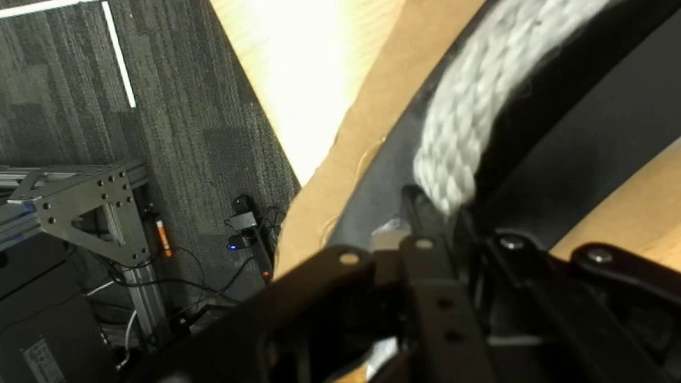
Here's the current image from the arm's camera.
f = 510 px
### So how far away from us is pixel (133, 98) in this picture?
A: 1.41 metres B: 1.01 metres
A

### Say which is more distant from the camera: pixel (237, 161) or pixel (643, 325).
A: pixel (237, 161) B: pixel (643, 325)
A

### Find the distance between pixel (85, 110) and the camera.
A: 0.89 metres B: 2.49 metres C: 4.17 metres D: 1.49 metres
D

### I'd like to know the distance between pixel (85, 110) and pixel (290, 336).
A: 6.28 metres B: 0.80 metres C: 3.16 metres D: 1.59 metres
D

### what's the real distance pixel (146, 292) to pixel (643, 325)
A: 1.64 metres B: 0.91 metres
A

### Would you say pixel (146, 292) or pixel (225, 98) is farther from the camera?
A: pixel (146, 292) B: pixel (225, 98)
A

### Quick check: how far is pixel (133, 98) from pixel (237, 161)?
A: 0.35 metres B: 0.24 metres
A

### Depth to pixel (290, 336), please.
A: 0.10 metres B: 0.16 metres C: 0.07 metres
A

